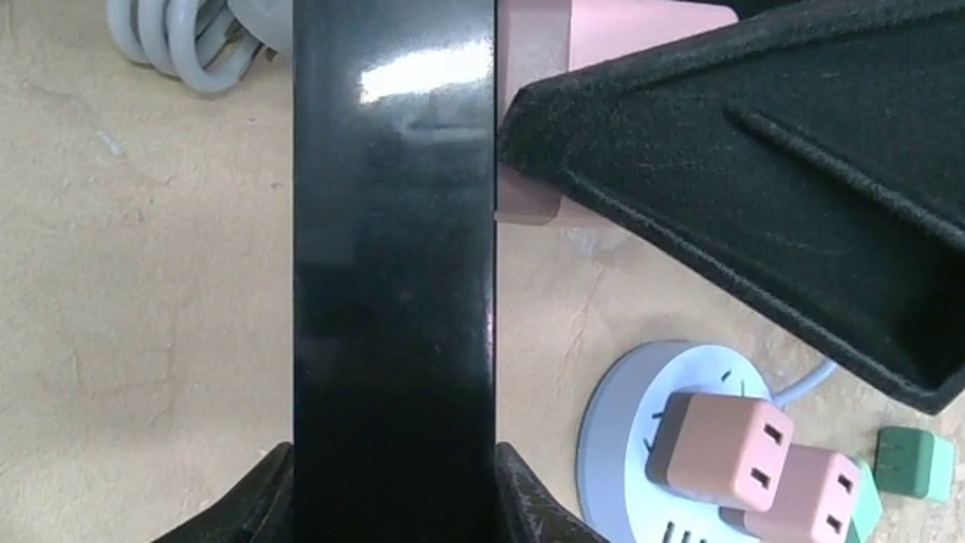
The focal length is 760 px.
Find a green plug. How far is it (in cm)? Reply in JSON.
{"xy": [913, 452], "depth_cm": 45.4}
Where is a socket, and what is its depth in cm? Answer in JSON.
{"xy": [669, 531], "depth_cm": 32.1}
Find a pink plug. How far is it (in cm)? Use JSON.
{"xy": [804, 522], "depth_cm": 30.2}
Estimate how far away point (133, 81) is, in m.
0.233
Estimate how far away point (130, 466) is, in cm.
23.2
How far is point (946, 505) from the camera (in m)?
0.521
